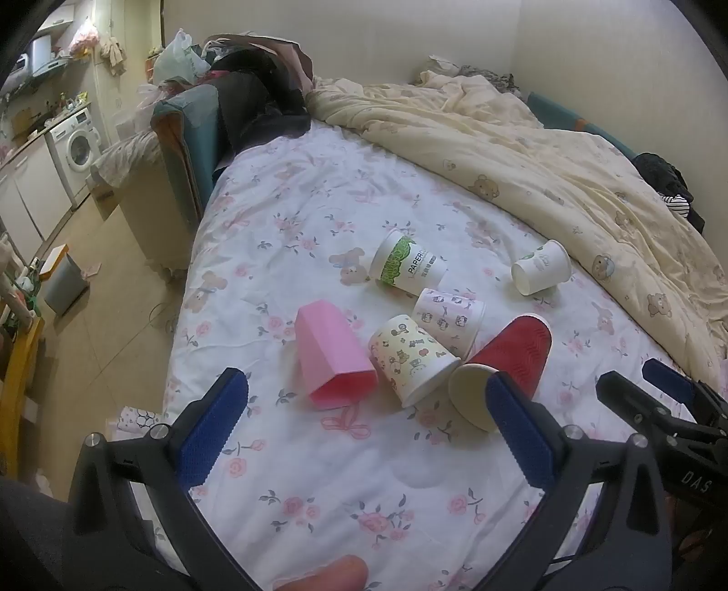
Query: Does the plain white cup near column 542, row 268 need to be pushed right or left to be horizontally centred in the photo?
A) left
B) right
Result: A
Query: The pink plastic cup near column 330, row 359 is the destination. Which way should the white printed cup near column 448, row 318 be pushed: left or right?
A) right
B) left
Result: B
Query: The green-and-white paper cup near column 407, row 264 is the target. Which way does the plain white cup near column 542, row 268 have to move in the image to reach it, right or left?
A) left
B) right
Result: A
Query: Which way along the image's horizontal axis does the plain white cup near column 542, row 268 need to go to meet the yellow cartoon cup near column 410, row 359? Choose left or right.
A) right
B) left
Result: B
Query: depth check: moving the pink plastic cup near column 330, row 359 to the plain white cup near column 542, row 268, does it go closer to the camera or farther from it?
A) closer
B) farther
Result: B
